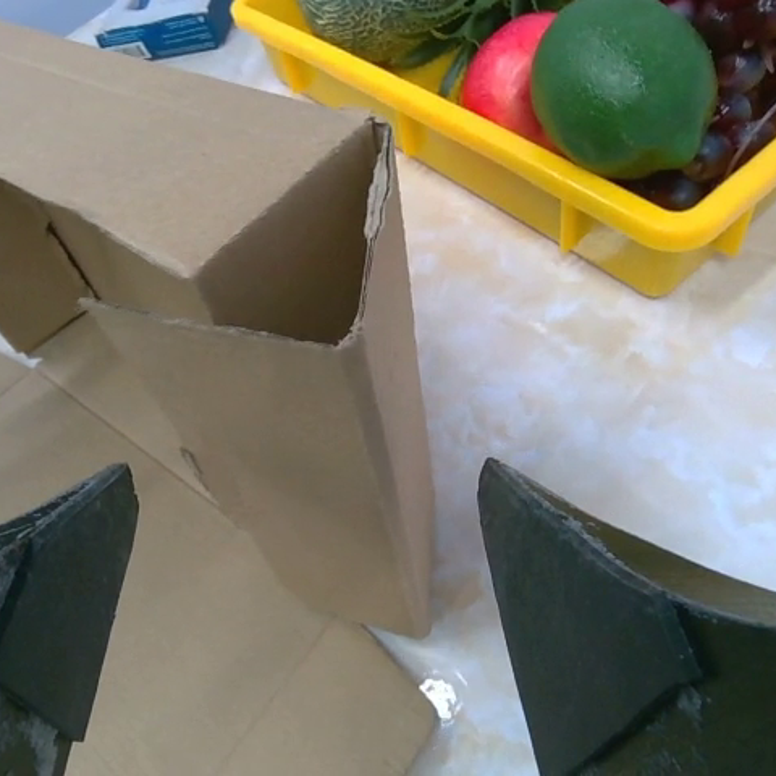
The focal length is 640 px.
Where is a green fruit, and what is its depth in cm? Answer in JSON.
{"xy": [624, 73], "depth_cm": 24.0}
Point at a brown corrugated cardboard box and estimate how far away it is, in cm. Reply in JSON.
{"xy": [222, 219], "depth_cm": 12.9}
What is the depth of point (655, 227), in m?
0.250
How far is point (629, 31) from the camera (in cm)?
24.0
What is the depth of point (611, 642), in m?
0.085
